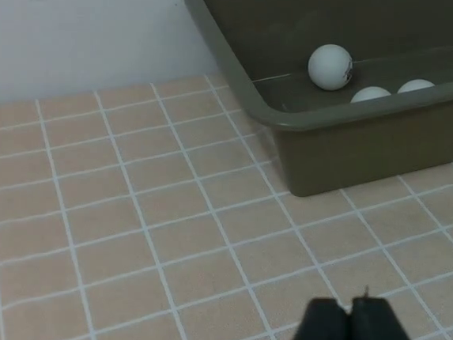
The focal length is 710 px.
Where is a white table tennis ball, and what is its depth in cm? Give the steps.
Position in the image: (328, 65)
Opposite edges: (330, 44), (330, 89)
Size in pixels = 89 - 44 = 45 px
Real size ≈ 3.9 cm
Distance from the camera = focal length × real size / size in pixels = 710 × 3.9 / 45 = 61.5 cm
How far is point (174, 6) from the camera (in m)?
0.615
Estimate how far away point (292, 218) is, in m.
0.506
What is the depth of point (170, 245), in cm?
47.9
